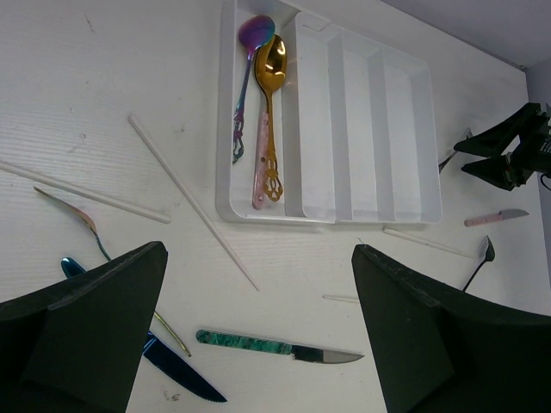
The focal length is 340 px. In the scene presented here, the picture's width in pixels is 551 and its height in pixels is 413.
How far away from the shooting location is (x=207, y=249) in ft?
1.189

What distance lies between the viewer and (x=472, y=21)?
24.64 inches

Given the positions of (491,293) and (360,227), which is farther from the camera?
(491,293)

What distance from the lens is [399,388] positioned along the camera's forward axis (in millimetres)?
99

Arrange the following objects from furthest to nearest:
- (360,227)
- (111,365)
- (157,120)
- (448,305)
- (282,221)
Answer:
(360,227) > (282,221) > (157,120) > (111,365) > (448,305)

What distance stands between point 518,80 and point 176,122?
808 mm

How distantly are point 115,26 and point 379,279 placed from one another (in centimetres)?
36.5

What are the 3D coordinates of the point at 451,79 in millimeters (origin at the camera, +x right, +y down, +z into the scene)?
(338, -249, 627)

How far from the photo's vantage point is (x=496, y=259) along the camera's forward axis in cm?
63.6

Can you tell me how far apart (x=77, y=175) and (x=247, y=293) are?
21.0 cm

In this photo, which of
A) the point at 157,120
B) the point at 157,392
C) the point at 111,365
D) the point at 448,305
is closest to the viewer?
the point at 448,305

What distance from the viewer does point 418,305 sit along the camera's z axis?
8.5 centimetres

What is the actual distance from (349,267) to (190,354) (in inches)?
9.15

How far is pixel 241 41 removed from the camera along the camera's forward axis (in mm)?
397

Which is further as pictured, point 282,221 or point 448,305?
point 282,221

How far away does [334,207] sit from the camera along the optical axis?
0.448 m

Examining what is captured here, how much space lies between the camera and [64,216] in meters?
0.299

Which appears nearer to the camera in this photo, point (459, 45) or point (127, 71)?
point (127, 71)

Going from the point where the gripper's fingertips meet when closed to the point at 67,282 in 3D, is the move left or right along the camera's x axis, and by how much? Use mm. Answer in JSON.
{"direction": "left", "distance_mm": 54}

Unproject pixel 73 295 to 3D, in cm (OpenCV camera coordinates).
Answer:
(-5.1, 2.2, 8.6)

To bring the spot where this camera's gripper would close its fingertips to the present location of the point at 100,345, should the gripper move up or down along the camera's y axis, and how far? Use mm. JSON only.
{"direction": "down", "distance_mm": 21}

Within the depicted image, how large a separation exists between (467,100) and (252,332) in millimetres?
598

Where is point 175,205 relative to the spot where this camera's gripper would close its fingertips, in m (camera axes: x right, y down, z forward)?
(-0.095, -0.024, 0.200)

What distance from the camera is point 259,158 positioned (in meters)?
0.394

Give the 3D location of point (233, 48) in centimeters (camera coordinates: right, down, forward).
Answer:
(-4.3, -18.4, 37.7)

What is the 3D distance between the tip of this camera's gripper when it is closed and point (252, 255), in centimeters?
24.1

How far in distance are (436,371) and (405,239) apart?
0.474 meters
